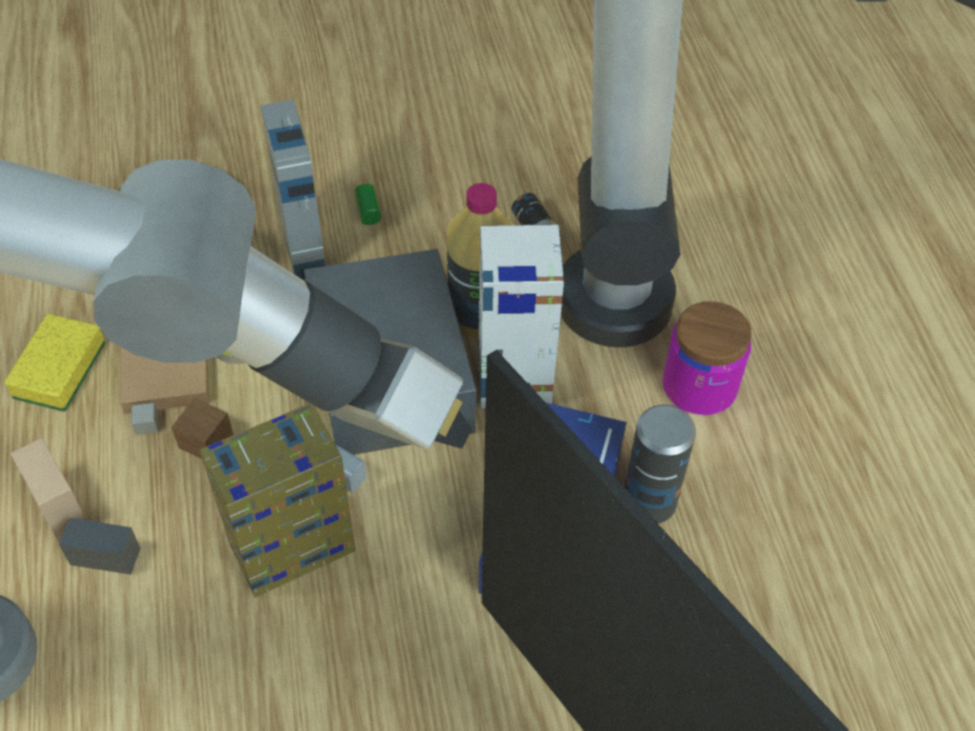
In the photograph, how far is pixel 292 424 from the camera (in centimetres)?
106.7

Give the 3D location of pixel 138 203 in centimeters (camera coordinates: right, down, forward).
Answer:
(-18.4, -8.6, 66.4)

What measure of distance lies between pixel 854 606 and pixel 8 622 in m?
0.760

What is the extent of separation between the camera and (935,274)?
4.588 ft

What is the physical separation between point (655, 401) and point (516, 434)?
1.658ft

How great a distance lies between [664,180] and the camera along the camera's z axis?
118.8 centimetres

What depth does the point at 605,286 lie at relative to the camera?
1.296m

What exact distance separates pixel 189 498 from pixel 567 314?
1.412 ft

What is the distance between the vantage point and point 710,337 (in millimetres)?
1217

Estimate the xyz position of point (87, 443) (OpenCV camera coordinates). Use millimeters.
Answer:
(-399, 77, 1253)

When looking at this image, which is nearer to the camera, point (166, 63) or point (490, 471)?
point (490, 471)

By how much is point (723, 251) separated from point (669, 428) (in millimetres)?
369

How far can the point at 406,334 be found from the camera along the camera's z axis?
1243 millimetres

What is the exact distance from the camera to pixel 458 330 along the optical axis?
1.246m

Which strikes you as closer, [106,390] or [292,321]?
[292,321]

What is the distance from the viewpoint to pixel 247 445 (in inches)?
41.48

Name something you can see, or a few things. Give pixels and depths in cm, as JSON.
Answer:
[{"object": "box", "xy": [48, 485], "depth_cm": 114.0}]

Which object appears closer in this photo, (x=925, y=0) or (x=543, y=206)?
(x=543, y=206)
